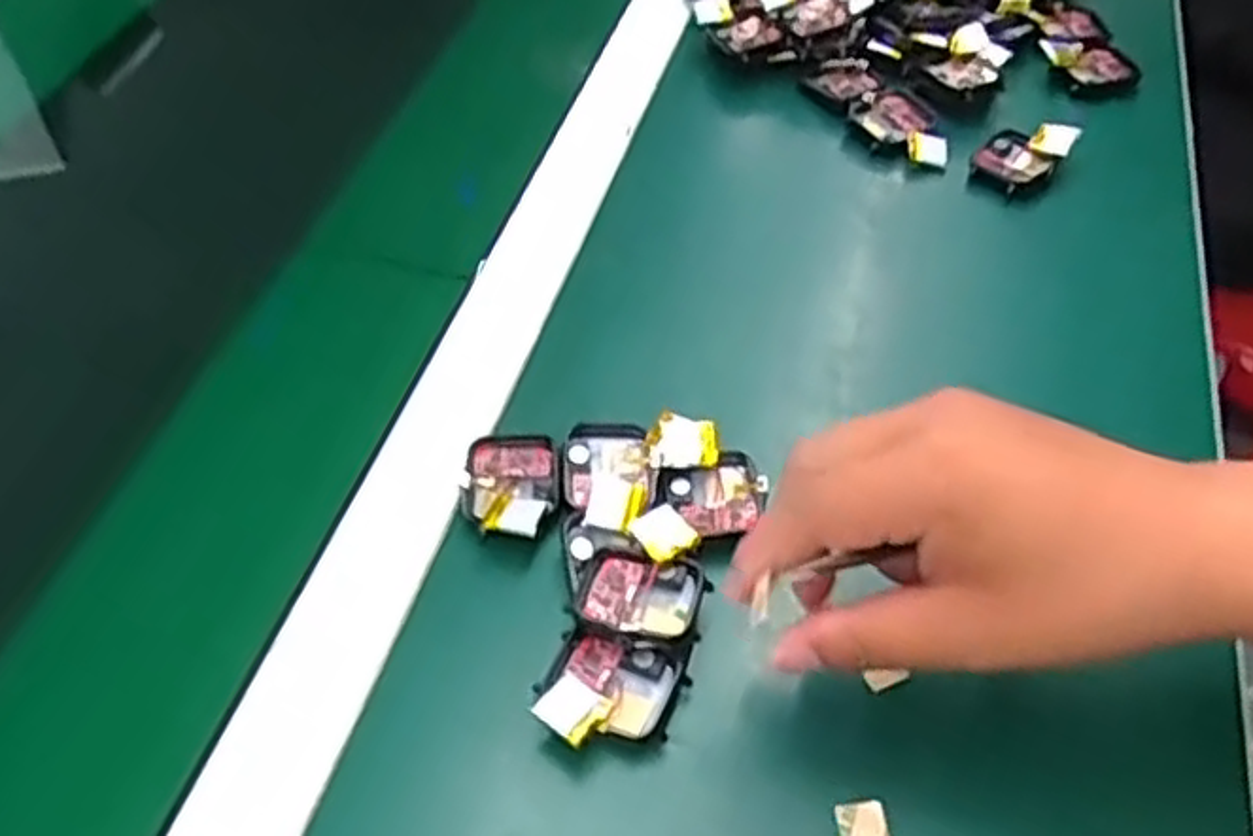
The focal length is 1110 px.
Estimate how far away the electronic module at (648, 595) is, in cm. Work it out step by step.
Endpoints: (579, 588), (701, 603)
Actual size: about 4.4 cm
Size in the image = sqrt((701 - 579)^2 + (603 - 588)^2) = 123 px
Distance from the camera = focal length * actual size / size in the image = 1110 * 4.4 / 123 = 39.7 cm
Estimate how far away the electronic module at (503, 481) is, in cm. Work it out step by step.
Endpoints: (519, 435), (520, 538)
Actual size: about 4.0 cm
Size in the image = sqrt((520 - 519)^2 + (538 - 435)^2) = 103 px
Distance from the camera = focal length * actual size / size in the image = 1110 * 4.0 / 103 = 43.1 cm
